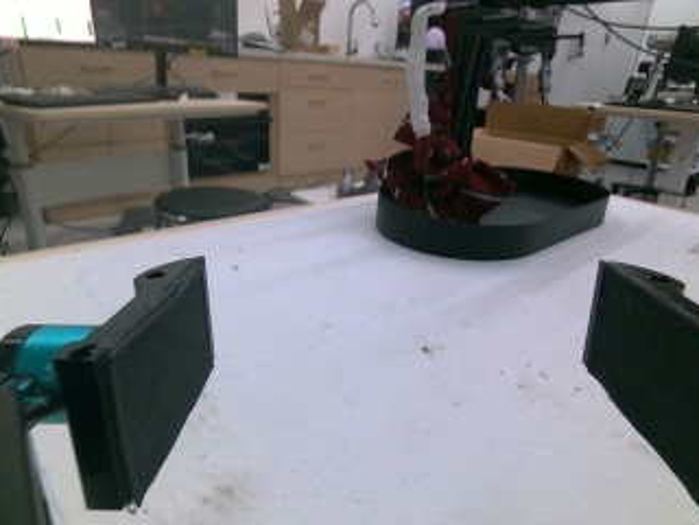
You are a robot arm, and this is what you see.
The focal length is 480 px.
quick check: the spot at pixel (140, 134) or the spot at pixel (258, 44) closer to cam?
spot at pixel (140, 134)
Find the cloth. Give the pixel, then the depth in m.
(442, 173), 0.38 m
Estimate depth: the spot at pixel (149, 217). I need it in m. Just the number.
2.33
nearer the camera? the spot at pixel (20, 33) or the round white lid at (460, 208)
not in frame
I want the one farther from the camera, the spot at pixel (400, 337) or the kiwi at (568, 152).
kiwi not visible
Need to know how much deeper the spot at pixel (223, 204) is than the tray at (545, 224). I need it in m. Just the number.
0.86
